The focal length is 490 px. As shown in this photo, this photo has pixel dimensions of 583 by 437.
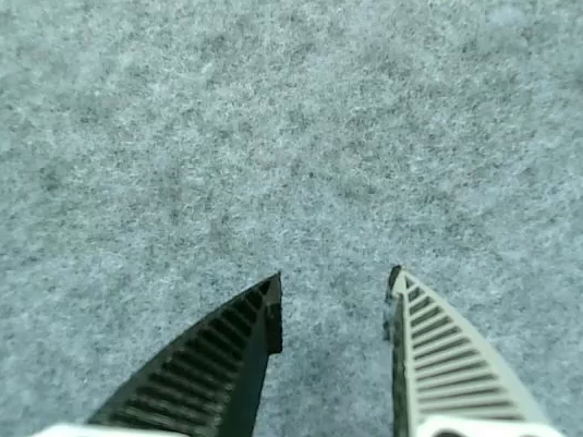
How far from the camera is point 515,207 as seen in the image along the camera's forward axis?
0.133 metres

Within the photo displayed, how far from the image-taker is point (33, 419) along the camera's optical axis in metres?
0.138

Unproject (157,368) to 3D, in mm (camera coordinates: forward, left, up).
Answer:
(89, 24, -27)

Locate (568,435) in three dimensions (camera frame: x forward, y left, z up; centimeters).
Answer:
(12.7, -7.3, -5.7)

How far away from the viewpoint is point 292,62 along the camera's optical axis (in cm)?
14.0

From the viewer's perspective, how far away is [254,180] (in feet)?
0.454

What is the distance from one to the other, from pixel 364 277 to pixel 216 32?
8.1cm

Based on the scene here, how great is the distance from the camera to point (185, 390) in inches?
3.39

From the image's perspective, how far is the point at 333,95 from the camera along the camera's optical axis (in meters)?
0.138

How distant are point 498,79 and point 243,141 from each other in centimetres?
7.3

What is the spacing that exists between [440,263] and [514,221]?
0.076 ft

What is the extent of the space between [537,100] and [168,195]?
10.6 cm

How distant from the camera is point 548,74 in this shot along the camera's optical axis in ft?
0.439

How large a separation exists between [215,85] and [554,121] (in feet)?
0.311

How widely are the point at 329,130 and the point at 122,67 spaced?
0.062m

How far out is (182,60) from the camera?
0.142 metres

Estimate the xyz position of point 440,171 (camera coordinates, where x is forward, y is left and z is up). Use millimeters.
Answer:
(135, -41, 13)

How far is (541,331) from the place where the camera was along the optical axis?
0.427 ft
